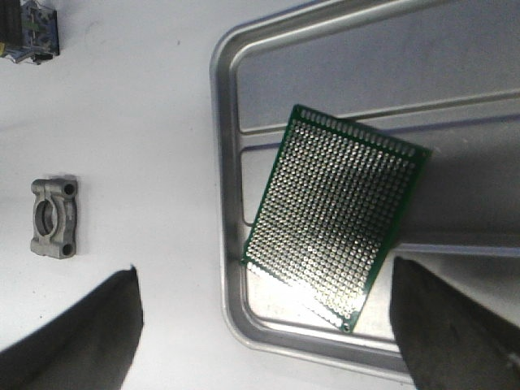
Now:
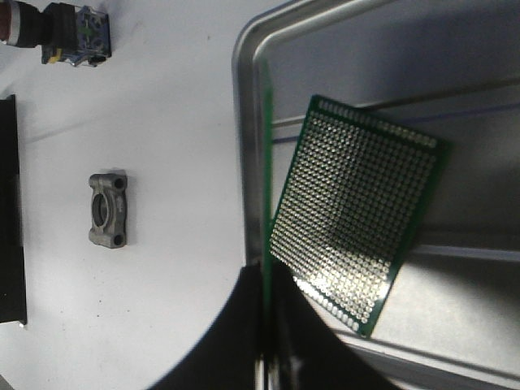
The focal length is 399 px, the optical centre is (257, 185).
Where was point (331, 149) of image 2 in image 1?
[314, 155]
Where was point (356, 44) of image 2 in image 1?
[338, 59]
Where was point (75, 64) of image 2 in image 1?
[17, 61]
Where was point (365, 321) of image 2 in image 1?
[348, 317]
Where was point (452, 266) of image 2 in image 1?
[429, 261]
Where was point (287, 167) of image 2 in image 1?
[267, 173]
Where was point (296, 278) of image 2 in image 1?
[276, 280]
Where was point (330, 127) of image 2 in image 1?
[312, 136]
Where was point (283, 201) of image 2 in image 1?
[264, 205]
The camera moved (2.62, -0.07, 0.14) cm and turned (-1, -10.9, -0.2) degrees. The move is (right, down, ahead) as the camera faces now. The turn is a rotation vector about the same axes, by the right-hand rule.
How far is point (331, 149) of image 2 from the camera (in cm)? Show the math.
Match in image 1: (314, 155)
Lens distortion: small
With the camera's turn undone = (314, 155) rotated by (1, 10.9, 0.2) degrees = (395, 147)
Disparity in x = 395 - 331 = 64 px
Pixels from centre = 395 - 257 = 138 px
Depth = (focal length × move right - pixels from centre × move ahead) / disparity = (399 × 2.62 - 138 × 0.14) / 64 = (1045.38 - 19.32) / 64 = 1026.06 / 64 = 16.0 cm
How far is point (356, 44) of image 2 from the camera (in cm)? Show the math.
Match in image 1: (338, 59)
Lens distortion: small
With the camera's turn undone = (338, 59) rotated by (1, 10.9, 0.2) degrees = (423, 44)
Disparity in x = 423 - 356 = 67 px
Pixels from centre = 423 - 257 = 166 px
Depth = (focal length × move right - pixels from centre × move ahead) / disparity = (399 × 2.62 - 166 × 0.14) / 67 = (1045.38 - 23.24) / 67 = 1022.14 / 67 = 15.3 cm
